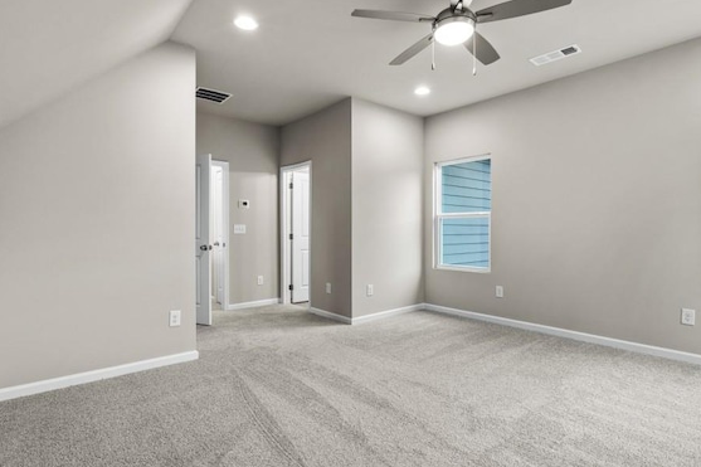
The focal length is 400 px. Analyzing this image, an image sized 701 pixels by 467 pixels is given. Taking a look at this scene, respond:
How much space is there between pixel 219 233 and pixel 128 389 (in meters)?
3.28

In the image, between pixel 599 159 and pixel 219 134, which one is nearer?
pixel 599 159

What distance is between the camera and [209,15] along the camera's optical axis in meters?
2.82

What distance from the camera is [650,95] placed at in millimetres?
3371

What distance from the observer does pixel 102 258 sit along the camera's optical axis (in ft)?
9.43

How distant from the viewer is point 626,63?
3.51 m

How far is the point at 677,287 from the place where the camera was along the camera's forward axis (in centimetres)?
322

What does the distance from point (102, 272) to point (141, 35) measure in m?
1.64

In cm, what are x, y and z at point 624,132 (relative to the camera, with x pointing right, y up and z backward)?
(248, 91, -353)

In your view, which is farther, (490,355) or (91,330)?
(490,355)

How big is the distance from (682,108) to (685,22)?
680 millimetres

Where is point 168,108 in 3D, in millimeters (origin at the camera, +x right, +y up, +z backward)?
(-1431, 978, -3170)

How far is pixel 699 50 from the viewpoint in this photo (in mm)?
3113

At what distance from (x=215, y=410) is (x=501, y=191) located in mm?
3702

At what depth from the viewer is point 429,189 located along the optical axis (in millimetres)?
5301

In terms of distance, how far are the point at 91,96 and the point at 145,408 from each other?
2155 millimetres

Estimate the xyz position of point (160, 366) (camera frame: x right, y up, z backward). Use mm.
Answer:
(-1474, -1038, -3095)

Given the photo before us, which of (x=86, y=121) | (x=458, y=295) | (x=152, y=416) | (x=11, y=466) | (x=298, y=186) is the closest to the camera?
(x=11, y=466)

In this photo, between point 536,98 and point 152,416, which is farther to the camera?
point 536,98

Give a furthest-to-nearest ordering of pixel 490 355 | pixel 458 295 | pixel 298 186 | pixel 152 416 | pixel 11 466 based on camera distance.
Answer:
pixel 298 186, pixel 458 295, pixel 490 355, pixel 152 416, pixel 11 466

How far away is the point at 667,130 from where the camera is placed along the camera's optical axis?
10.7ft

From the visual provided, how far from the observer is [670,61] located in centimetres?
326

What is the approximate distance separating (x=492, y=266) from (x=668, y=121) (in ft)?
7.03
